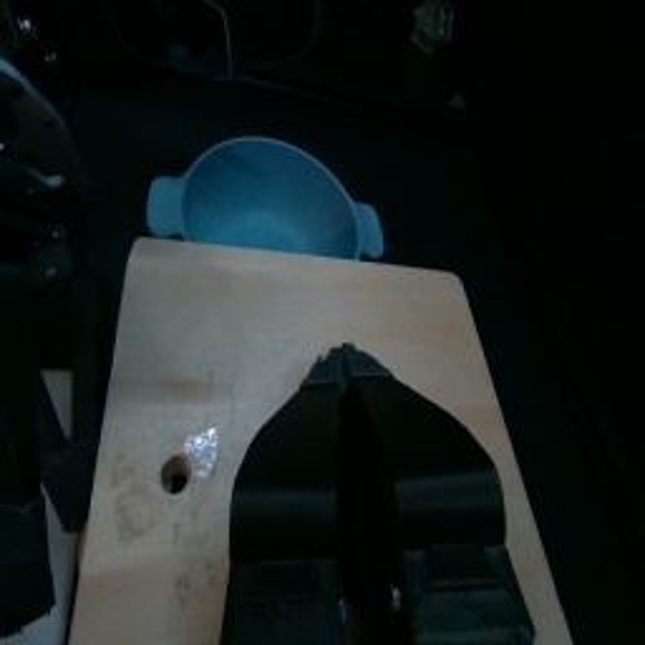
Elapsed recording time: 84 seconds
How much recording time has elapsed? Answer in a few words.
84 seconds
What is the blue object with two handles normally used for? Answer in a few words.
Holding food
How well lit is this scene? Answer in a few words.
Very dim, mostly dark
Range to the point near (x=278, y=341)?
roughly 6.3 in
What's the depth to the blue-grey bowl near (x=265, y=197)?
roughly 13.4 in
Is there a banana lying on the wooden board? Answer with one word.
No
What's the 3D distance the point near (x=278, y=341) to the point at (x=399, y=515)?
roughly 3.8 in
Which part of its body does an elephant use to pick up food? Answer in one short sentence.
An elephant uses its trunk to pick up food.
How far into the scene is the point at (x=464, y=485), counting from the camera?
roughly 2.9 in
